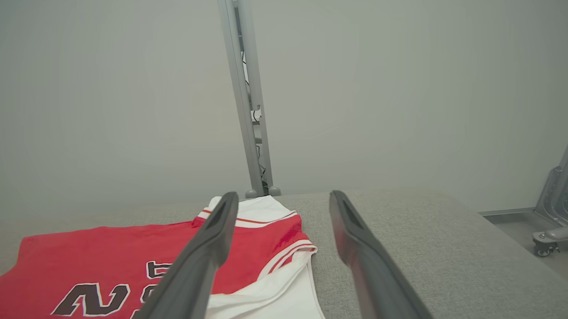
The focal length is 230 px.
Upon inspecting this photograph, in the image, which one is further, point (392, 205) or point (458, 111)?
point (458, 111)

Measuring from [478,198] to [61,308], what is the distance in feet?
3.545

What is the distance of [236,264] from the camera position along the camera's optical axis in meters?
0.253

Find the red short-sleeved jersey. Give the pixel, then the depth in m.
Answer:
(101, 251), 0.297 m

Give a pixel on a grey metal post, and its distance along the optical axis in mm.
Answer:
(244, 109), 656 mm

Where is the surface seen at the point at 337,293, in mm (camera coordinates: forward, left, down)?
(229, -54, 135)

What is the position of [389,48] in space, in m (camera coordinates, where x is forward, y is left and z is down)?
(0.608, -0.284, -0.297)

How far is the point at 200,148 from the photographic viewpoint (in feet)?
2.250

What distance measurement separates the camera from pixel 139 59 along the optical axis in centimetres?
58.8

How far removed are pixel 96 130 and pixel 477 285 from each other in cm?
88.0

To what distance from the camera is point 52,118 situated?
2.037ft

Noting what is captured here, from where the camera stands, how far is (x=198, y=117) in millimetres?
652

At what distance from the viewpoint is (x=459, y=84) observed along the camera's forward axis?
2.114 ft

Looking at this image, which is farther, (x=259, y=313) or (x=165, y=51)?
(x=165, y=51)

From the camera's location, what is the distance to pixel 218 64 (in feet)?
1.988

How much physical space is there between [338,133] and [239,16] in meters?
0.421

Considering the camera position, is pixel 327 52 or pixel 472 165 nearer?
pixel 327 52

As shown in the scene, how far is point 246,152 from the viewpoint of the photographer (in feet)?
2.301

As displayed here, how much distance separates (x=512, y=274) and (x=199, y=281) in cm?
31.7
